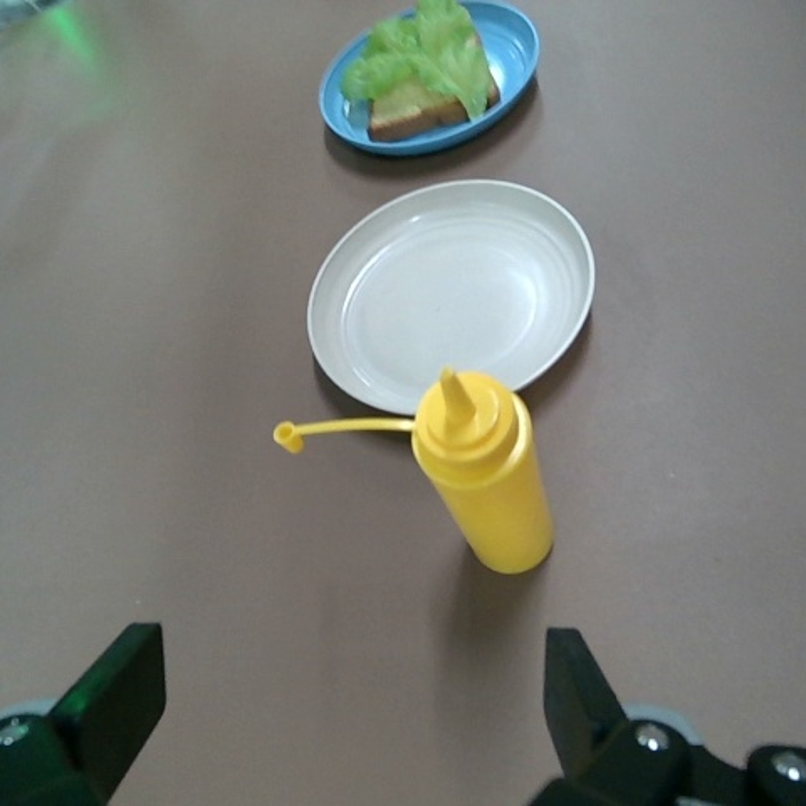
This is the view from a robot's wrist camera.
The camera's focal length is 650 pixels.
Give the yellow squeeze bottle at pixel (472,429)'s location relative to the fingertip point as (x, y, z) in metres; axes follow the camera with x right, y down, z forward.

(0.036, -0.051, 0.072)

